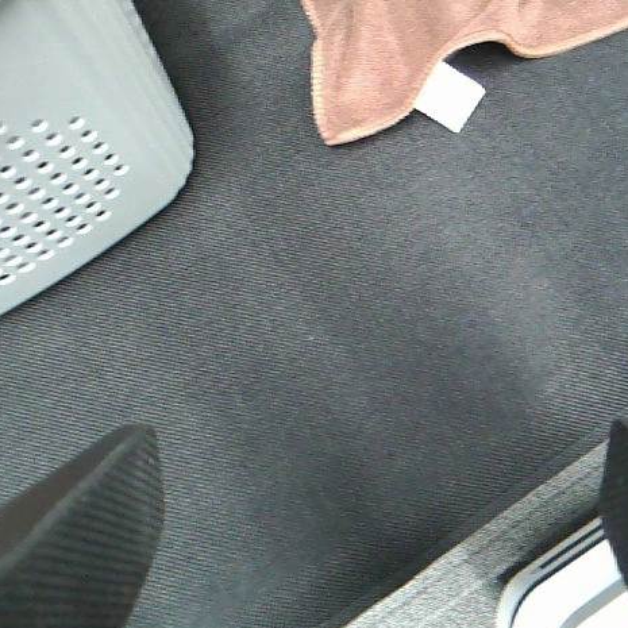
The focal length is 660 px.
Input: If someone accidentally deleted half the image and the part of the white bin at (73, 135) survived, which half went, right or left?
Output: right
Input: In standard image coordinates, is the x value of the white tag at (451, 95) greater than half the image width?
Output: yes
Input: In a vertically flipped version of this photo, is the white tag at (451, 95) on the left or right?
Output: right
